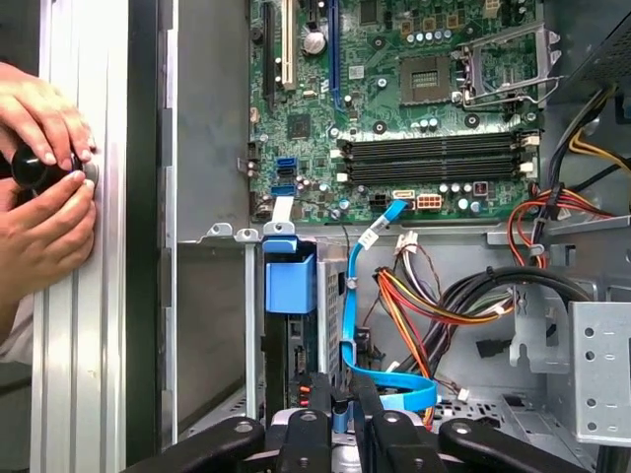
Q1. What's the depth to the surface at (x=74, y=248), in cm?
A1. About 40.4 cm.

Q2. Distance between the motherboard at (x=415, y=107) and the surface at (x=429, y=281) please
In cm, please.
A2. About 14.8 cm.

Q3. I'd like the distance from the camera to the motherboard at (x=415, y=107). In cm, please.
A3. About 33.0 cm.

Q4. How far from the camera would you say the surface at (x=186, y=349) is, in cm?
A4. About 25.8 cm.

Q5. Which one is deeper in the image, the surface at (x=52, y=219) or the surface at (x=218, y=386)?
A5. The surface at (x=52, y=219).

Q6. What's the range from the camera to the surface at (x=477, y=377), in cm?
A6. About 32.6 cm.

Q7. What's the as-the-crow-flies distance from the surface at (x=52, y=219) to the surface at (x=477, y=377), in cm?
A7. About 42.5 cm.

